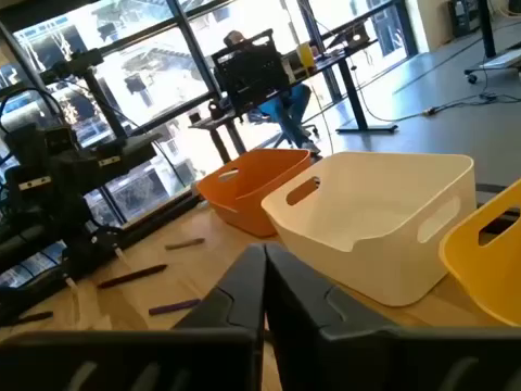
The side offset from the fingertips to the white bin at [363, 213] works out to 15.5 cm to the right.
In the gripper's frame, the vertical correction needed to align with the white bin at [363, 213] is 12.4 cm down.
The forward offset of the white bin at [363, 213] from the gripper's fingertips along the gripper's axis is 32.1 cm.
